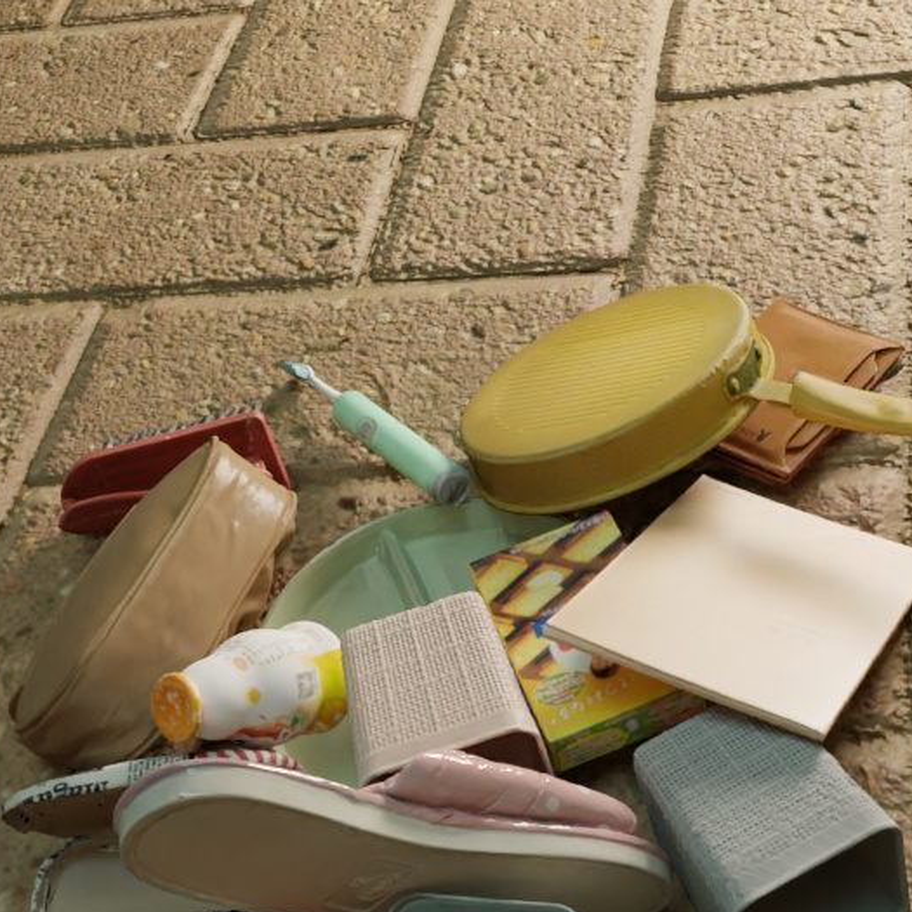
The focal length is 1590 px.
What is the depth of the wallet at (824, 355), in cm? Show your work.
Edge pixels: (834, 320), (771, 485)
Actual size parallel to the image plane: about 11.0 cm
Size in the image = sqrt((834 - 771)^2 + (485 - 320)^2) = 177 px
Distance = focal length * actual size / size in the image = 1590 * 11.0 / 177 = 98.8 cm
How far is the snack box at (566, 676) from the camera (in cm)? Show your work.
Edge pixels: (542, 533), (635, 746)
Actual size parallel to the image plane: about 12.6 cm
Size in the image = sqrt((635 - 542)^2 + (746 - 533)^2) = 232 px
Distance = focal length * actual size / size in the image = 1590 * 12.6 / 232 = 86.4 cm
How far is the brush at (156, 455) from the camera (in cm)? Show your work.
Edge pixels: (59, 503), (276, 445)
Actual size parallel to the image plane: about 14.4 cm
Size in the image = sqrt((276 - 59)^2 + (503 - 445)^2) = 225 px
Distance = focal length * actual size / size in the image = 1590 * 14.4 / 225 = 101.8 cm
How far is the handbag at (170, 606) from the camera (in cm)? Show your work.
Edge pixels: (265, 471), (32, 753)
Actual size parallel to the image plane: about 21.0 cm
Size in the image = sqrt((265 - 32)^2 + (753 - 471)^2) = 366 px
Distance = focal length * actual size / size in the image = 1590 * 21.0 / 366 = 91.2 cm
